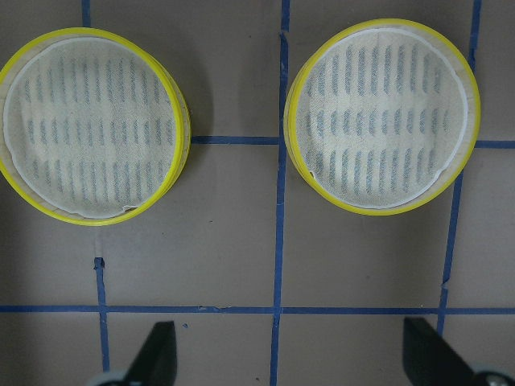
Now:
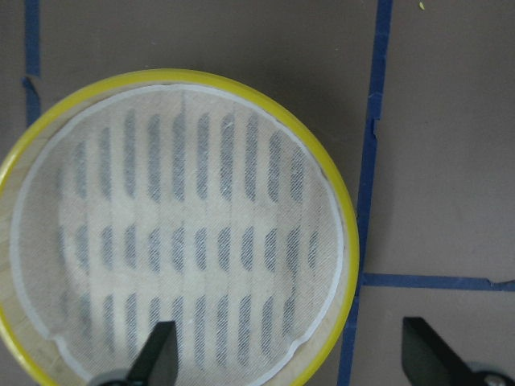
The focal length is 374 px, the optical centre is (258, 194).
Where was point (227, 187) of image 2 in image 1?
[400, 86]
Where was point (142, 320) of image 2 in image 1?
[351, 164]
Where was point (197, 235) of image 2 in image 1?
[383, 114]
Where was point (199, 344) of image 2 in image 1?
[382, 177]
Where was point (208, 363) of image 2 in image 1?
[386, 188]
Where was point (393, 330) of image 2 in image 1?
[484, 174]
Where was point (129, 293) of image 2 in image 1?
[345, 148]
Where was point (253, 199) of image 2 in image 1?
[414, 92]
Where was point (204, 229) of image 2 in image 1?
[387, 110]
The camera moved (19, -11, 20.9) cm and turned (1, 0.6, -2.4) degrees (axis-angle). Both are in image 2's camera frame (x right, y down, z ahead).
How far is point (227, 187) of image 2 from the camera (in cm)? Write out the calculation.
In image 1: (400, 86)
Lens distortion: small
Corrected for the turn = (400, 86) rotated by (-1, -0.6, 2.4) degrees = (399, 99)
Shift in x = 399 - 227 = 172 px
Pixels from centre = 399 - 258 = 141 px
Depth = (focal length * move right - pixels from centre * move ahead) / shift = (374 * 19 - 141 * 20.9) / 172 = (7106 - 2946.9) / 172 = 4159.1 / 172 = 24.2 cm
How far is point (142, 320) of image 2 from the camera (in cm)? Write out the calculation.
In image 1: (351, 164)
Lens distortion: small
Corrected for the turn = (351, 164) rotated by (-1, -0.6, 2.4) degrees = (348, 174)
Shift in x = 348 - 142 = 206 px
Pixels from centre = 348 - 258 = 90 px
Depth = (focal length * move right - pixels from centre * move ahead) / shift = (374 * 19 - 90 * 20.9) / 206 = (7106 - 1881) / 206 = 5225 / 206 = 25.4 cm
